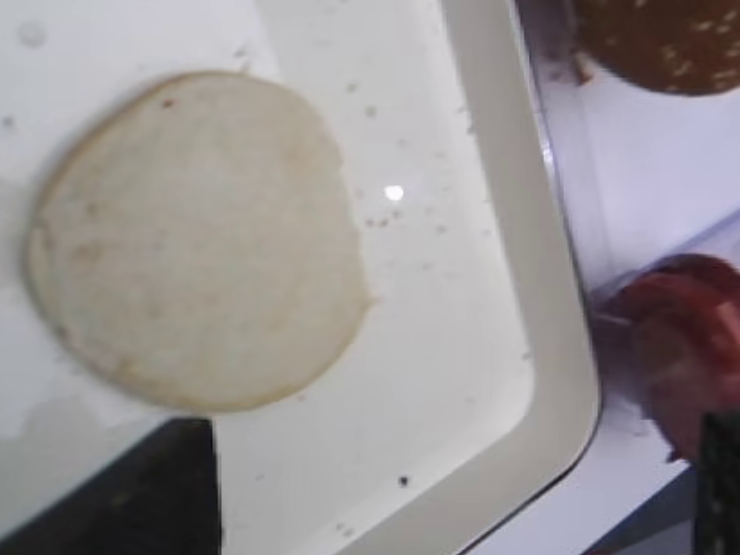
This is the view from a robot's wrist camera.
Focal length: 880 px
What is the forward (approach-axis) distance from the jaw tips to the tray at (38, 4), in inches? 4.3 in
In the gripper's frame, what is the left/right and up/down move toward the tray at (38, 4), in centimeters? 9.4 cm to the left and 5.3 cm up
